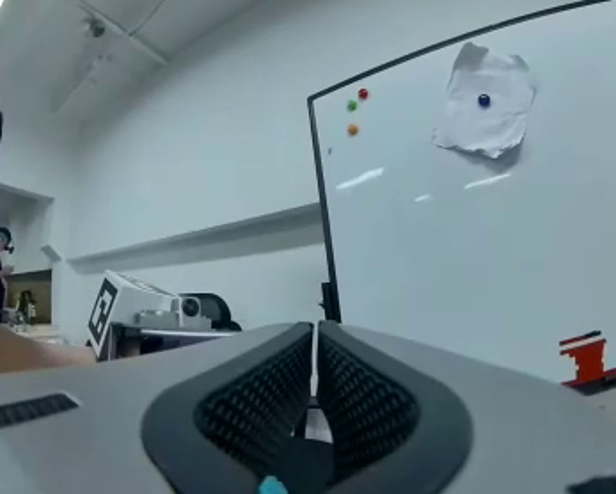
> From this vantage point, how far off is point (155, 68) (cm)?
Roughly 185.8 cm.
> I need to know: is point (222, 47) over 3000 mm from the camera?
No
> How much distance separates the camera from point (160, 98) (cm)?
It's roughly 178.4 cm from the lens.
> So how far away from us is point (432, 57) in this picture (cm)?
Looks like 56.4 cm.
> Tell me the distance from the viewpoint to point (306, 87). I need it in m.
Looks like 1.249 m.
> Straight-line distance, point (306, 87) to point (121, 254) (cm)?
approx 191.6 cm
